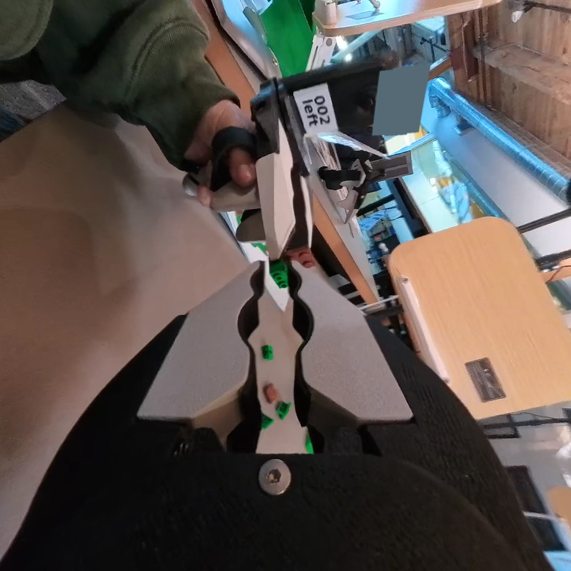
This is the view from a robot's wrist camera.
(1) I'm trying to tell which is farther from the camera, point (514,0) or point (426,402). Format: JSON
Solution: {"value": "point (514,0)"}
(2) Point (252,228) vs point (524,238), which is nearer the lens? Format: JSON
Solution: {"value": "point (252,228)"}
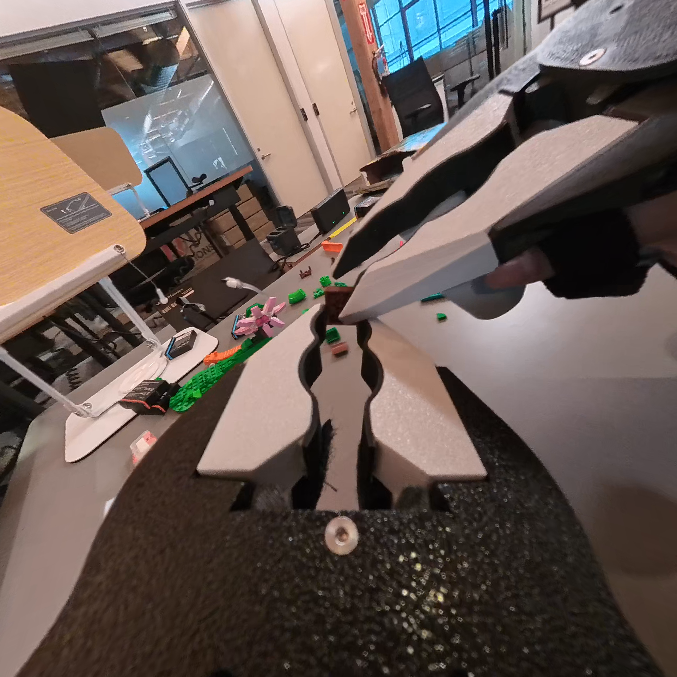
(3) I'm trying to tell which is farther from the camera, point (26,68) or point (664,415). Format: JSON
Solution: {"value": "point (26,68)"}
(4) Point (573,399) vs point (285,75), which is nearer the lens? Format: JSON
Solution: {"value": "point (573,399)"}
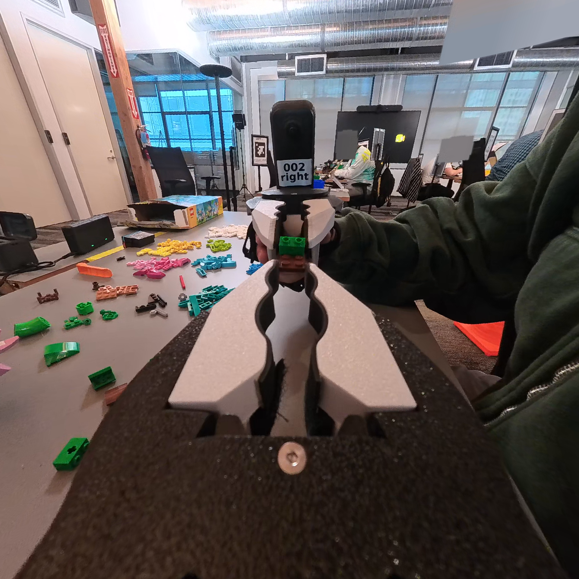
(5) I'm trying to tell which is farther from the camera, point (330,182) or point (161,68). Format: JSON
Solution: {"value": "point (161,68)"}
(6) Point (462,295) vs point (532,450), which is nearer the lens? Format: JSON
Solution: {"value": "point (532,450)"}
